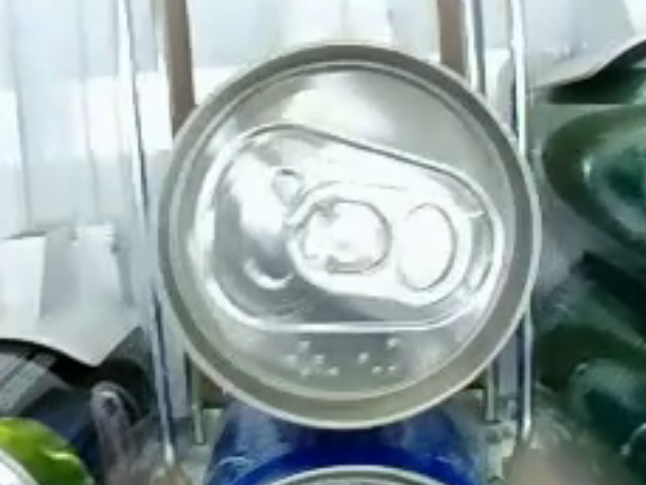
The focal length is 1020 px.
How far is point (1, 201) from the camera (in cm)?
26.7
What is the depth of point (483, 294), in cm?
13.1
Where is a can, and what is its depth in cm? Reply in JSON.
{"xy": [348, 215], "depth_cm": 13.0}
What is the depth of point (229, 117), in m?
0.130
